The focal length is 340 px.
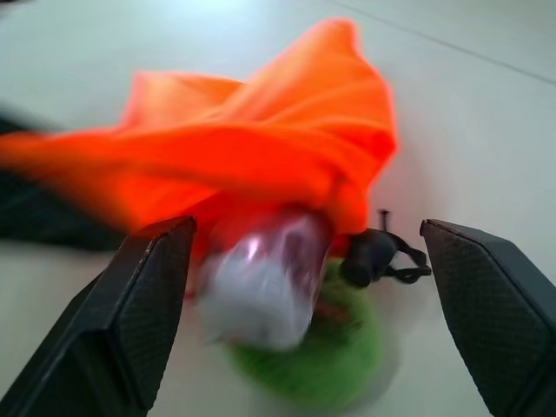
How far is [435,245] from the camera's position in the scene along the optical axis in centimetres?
9.6

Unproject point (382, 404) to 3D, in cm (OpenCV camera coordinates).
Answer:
(3.4, 6.0, 10.4)

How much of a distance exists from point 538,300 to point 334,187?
5.4 cm

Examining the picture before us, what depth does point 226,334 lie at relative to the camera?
0.316 ft

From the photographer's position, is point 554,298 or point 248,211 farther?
point 248,211

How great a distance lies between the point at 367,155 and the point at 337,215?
28 mm

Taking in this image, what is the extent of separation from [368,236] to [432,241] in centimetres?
2.6

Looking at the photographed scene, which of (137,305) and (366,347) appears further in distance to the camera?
(366,347)

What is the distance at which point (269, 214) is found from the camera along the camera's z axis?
3.76 inches

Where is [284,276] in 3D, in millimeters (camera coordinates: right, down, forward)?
(3, 18, 92)

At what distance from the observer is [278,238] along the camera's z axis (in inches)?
3.71

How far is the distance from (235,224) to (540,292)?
6.9 centimetres

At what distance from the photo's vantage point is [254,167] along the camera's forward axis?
88mm

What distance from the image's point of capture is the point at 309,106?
0.412 feet

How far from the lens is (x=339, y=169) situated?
0.099 m

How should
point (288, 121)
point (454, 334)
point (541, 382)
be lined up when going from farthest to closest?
point (288, 121)
point (454, 334)
point (541, 382)

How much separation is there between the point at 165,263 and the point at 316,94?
0.307ft

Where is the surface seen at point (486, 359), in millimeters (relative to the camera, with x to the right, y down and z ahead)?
(44, 31, 69)

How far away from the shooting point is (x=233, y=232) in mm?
95

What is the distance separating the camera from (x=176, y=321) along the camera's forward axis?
8.1 centimetres

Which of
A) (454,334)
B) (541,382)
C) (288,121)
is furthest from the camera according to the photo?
(288,121)

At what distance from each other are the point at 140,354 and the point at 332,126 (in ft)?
0.270

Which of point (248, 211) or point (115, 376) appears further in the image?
point (248, 211)
